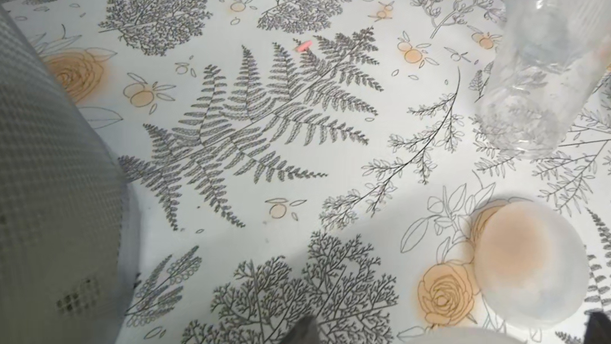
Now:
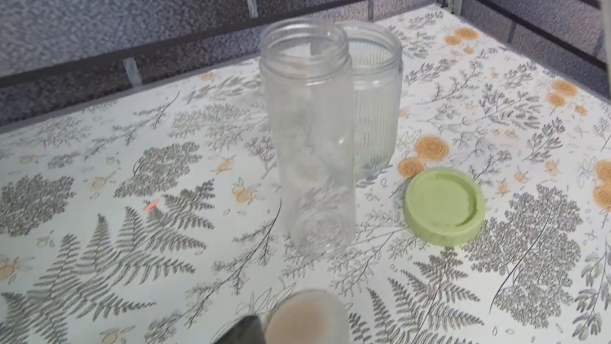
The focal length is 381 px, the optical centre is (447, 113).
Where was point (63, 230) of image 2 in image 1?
[204, 58]
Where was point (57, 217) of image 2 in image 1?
[195, 40]
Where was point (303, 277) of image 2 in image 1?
[504, 177]
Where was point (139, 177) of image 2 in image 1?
[284, 7]
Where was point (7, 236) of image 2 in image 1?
[140, 53]
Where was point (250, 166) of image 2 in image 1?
[415, 19]
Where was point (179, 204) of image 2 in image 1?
[336, 51]
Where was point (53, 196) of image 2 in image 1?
[187, 13]
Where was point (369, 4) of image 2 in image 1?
out of view
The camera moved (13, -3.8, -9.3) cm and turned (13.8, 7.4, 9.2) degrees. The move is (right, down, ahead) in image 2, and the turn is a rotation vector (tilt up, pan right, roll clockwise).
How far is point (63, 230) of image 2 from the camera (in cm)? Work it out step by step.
Match in image 1: (204, 58)
Lens distortion: small, but non-square pixels can throw off triangulation
Depth ≈ 30.0 cm
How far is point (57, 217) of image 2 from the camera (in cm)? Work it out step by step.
Match in image 1: (195, 40)
Lens distortion: small, but non-square pixels can throw off triangulation
Depth ≈ 30.7 cm
